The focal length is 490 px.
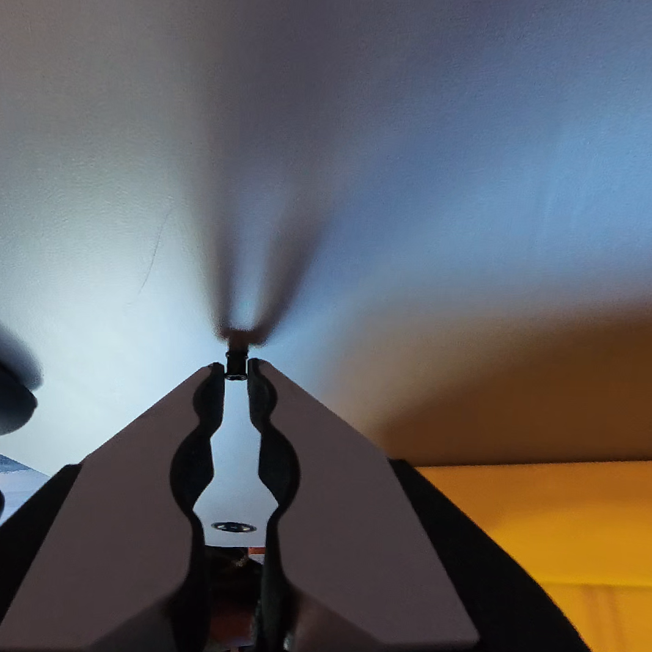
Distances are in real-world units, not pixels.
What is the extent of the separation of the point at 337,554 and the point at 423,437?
0.136 metres

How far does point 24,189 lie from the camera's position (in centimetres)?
9.9

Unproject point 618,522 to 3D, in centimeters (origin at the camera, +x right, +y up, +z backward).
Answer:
(11.2, -7.9, -20.5)

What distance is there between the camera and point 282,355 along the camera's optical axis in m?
0.153

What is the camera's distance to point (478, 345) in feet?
0.492

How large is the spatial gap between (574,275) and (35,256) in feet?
0.416

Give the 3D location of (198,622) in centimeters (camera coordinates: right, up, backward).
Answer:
(-2.0, -4.5, -6.7)

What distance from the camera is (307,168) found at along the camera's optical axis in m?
0.100

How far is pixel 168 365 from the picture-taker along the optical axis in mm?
157

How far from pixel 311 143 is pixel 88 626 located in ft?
0.284

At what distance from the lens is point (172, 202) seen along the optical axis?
104 mm

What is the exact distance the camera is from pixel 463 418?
7.46 inches

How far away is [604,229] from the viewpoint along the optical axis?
116mm

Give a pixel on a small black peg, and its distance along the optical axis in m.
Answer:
(235, 363), 0.147 m
